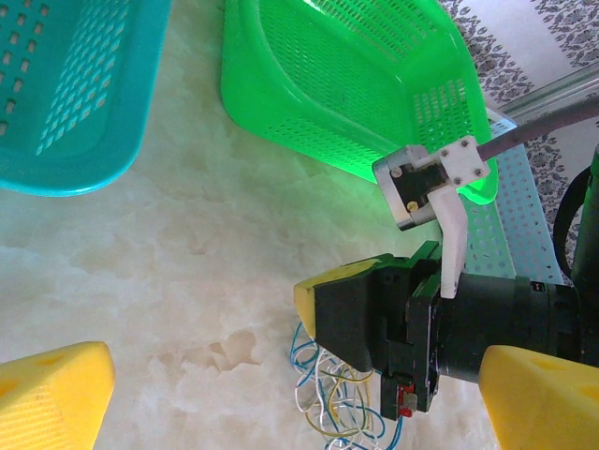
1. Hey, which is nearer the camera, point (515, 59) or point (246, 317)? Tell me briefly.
Looks like point (246, 317).
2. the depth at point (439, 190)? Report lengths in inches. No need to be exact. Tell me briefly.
It's about 7 in away.
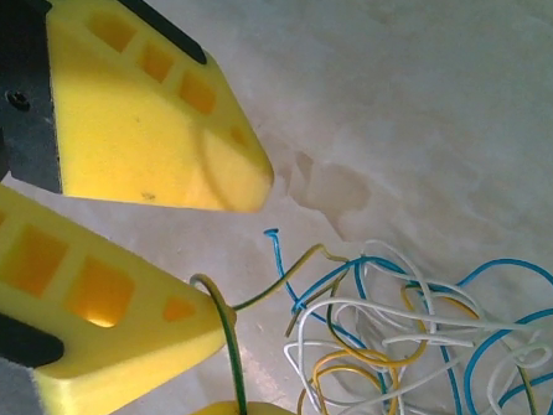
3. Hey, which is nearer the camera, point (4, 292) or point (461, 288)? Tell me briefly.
Looks like point (4, 292).
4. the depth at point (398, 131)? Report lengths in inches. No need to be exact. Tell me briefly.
It's about 8 in away.
